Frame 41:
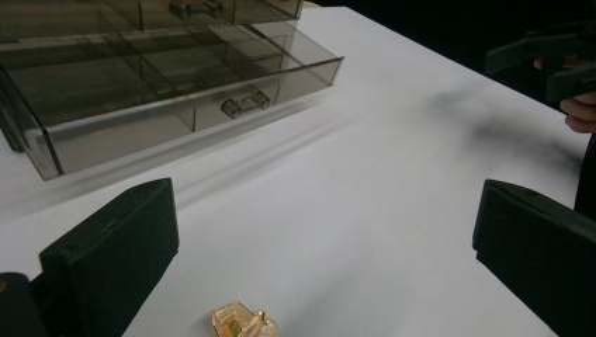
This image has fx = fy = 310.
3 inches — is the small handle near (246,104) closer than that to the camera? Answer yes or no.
No

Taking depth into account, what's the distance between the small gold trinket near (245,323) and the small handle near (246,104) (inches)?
5.2 inches

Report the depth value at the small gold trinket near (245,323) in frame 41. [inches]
5.6 inches

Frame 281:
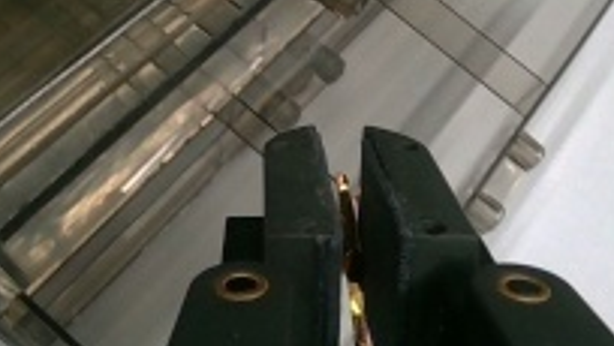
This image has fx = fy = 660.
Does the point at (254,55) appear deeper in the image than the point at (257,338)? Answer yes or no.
Yes

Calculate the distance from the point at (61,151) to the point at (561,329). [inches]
3.3 inches

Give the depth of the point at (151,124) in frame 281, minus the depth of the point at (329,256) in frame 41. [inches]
-2.7 inches

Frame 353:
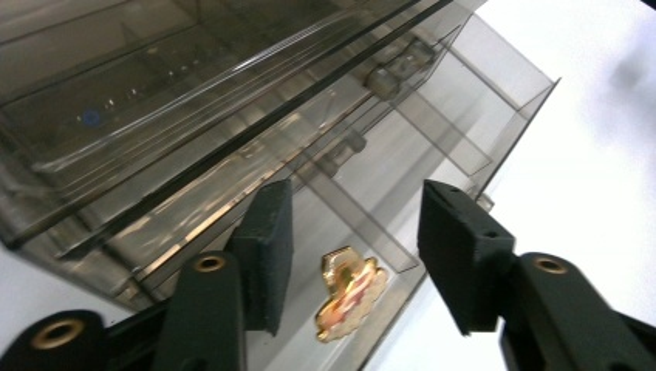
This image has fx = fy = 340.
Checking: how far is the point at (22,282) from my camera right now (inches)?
5.6 inches

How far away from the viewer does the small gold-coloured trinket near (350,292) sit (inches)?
5.0 inches

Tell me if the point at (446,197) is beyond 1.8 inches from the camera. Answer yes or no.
Yes

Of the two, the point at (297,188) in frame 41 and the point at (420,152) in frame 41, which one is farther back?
The point at (420,152) in frame 41

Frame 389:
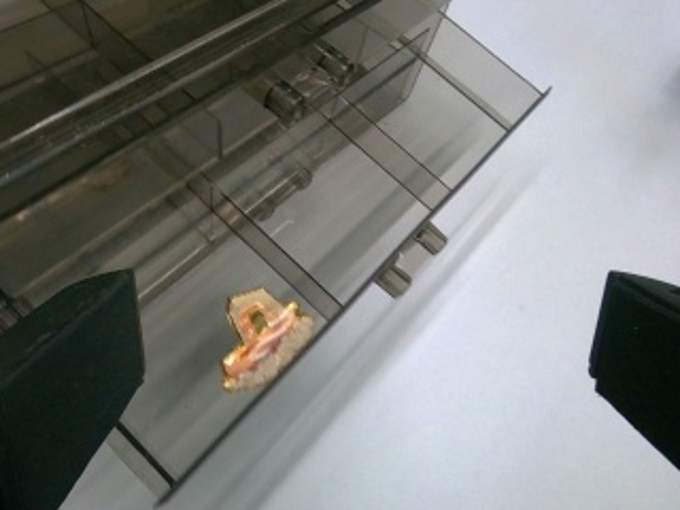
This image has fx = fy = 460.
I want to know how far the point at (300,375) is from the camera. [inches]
7.8 inches

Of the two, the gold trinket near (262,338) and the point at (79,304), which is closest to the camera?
The point at (79,304)

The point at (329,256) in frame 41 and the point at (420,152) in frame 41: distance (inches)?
6.8 inches

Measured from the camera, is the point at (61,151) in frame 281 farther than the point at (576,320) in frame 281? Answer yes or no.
Yes

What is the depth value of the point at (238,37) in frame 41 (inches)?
9.9 inches

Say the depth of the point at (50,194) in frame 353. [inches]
2.4 inches

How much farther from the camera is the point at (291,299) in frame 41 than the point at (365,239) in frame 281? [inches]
2.7 inches

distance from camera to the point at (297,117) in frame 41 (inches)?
11.9 inches

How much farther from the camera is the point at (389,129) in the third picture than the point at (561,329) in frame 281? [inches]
6.4 inches

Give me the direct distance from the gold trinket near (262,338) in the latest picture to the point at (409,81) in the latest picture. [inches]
7.0 inches

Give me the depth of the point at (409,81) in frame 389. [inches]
10.3 inches

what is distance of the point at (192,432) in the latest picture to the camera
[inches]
7.1 inches

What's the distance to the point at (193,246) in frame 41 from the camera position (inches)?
7.0 inches

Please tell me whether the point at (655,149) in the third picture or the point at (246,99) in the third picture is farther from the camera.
The point at (655,149) in the third picture

